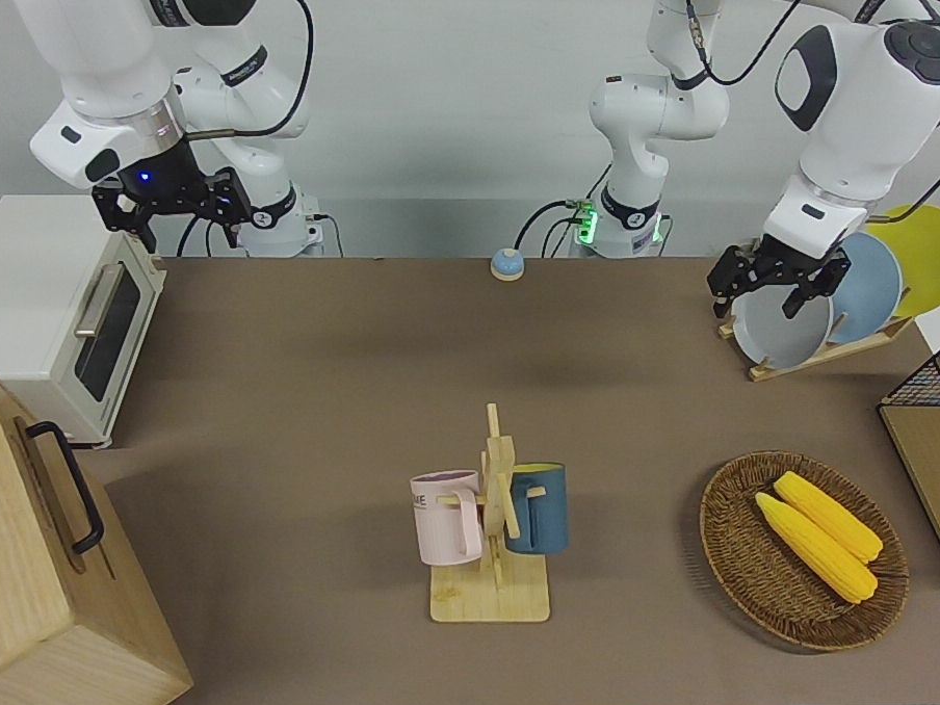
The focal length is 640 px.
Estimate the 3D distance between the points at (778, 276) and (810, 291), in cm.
7.0
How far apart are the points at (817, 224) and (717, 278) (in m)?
0.156
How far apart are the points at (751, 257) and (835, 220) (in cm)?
11.6
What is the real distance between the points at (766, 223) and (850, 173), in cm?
8.1
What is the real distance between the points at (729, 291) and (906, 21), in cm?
30.7
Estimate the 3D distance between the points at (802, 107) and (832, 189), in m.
0.087
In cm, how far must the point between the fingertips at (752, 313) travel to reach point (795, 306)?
5.0
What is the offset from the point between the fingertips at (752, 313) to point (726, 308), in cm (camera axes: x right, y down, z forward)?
-4.6, -0.4, -2.9
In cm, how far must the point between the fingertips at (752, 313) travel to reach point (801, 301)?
5.7
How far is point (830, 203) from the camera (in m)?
0.629
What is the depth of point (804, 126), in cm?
63.8
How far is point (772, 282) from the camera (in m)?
0.758
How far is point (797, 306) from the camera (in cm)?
79.7
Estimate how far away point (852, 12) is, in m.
0.729
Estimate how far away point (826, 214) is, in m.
0.628
